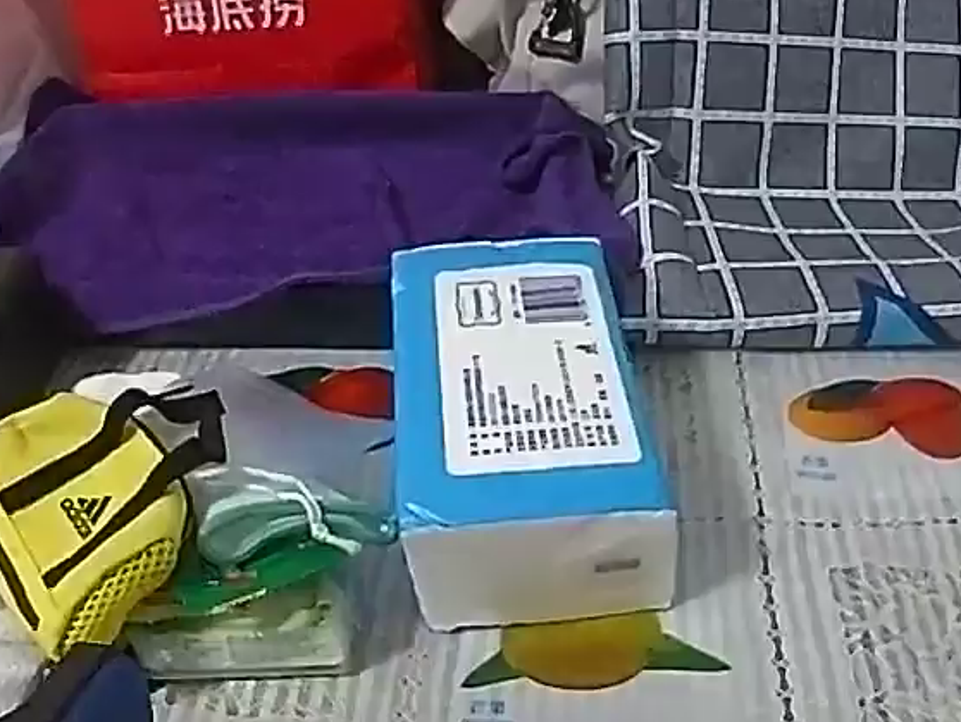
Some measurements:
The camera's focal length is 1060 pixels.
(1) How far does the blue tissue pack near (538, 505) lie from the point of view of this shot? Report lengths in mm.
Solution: Somewhere near 328 mm.
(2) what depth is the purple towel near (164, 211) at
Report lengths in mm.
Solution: Its depth is about 565 mm.
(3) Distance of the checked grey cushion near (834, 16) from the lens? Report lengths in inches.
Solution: It's roughly 21.6 in from the lens.
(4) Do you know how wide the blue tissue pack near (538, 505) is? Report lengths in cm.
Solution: I'd estimate 8.7 cm.
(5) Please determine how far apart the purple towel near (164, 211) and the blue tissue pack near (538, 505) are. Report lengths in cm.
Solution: It comes to 35.6 cm.
